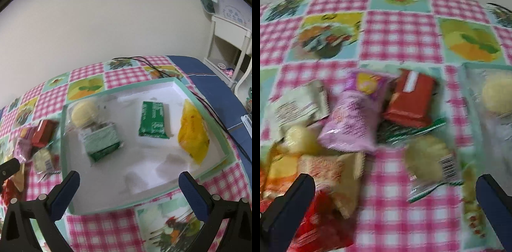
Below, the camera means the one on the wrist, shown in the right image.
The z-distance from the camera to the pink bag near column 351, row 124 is 187 mm.
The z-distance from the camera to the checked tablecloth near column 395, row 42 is 277 mm.
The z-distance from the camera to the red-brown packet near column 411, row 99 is 213 mm.
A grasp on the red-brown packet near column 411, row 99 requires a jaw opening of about 45 mm.
